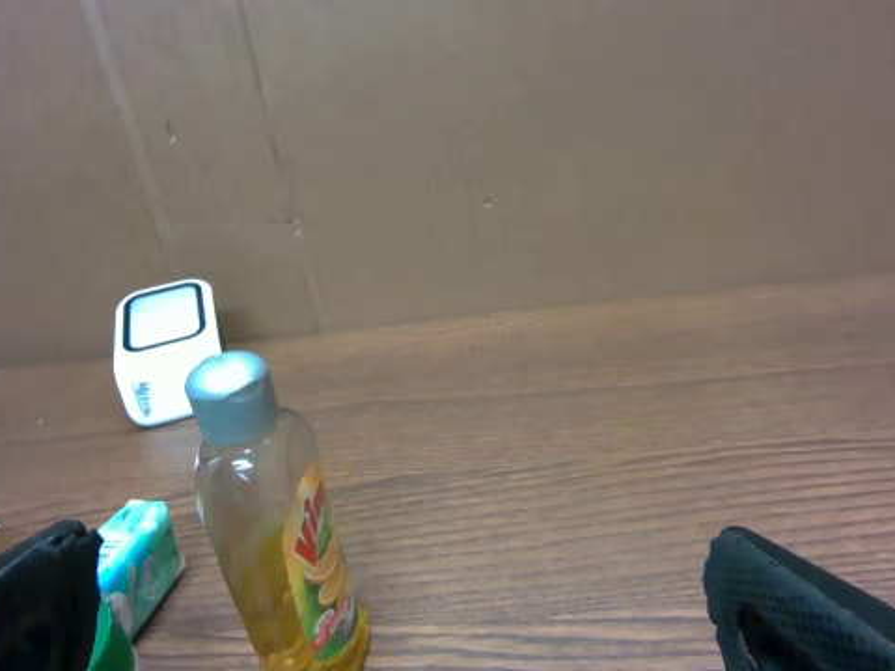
Where would the teal packet @ (138, 567) land, top or bottom, once the image is given a quarter-turn clockwise? Return JSON. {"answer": "top"}
Would swinging the camera left bring the yellow bottle @ (263, 502) closer to the middle of the image? Return JSON. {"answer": "yes"}
Were the yellow bottle @ (263, 502) moved across to the gripper's other side, would it appear right of the gripper in the image? Return JSON. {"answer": "yes"}
